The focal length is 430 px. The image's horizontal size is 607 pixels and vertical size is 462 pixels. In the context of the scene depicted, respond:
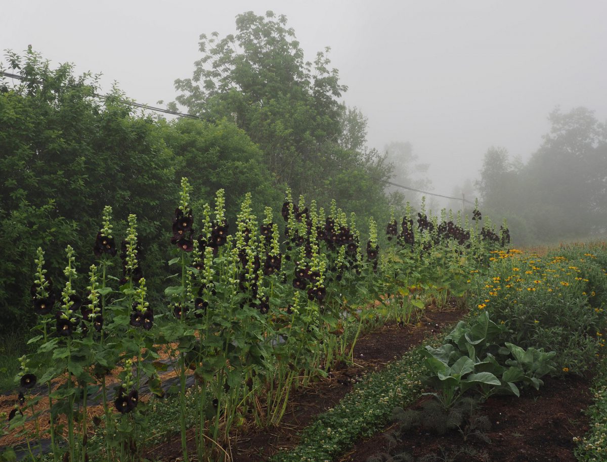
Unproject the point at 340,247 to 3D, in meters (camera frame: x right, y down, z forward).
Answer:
(0.43, 0.20, 5.00)

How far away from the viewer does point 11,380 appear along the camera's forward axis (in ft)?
18.8

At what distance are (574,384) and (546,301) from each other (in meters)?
0.91

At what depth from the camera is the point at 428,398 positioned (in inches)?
161

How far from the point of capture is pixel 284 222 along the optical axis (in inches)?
622

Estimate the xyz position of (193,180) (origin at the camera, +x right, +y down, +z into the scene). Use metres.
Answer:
(-3.28, -1.52, 12.84)

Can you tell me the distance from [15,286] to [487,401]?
7.44m

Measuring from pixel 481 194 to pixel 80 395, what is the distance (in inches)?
2312

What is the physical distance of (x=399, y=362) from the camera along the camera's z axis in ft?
16.5

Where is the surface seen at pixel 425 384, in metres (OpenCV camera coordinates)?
(1.11, 1.39, 3.91)

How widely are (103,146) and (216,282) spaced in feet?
24.7

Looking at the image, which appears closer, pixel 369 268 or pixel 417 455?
pixel 417 455

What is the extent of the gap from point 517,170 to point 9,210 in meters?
59.4

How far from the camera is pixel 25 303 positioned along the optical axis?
720 centimetres

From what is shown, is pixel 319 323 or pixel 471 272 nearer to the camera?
pixel 319 323

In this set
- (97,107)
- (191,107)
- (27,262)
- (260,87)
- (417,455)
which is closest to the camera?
(417,455)

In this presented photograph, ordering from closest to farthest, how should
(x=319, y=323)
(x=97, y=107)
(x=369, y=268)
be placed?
(x=319, y=323)
(x=369, y=268)
(x=97, y=107)

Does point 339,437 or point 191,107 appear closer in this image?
point 339,437

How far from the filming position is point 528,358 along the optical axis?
4020 mm

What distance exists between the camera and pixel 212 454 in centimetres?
318

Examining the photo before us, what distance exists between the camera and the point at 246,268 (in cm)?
346

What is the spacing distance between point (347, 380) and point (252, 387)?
1257 mm

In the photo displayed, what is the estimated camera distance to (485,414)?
365 centimetres
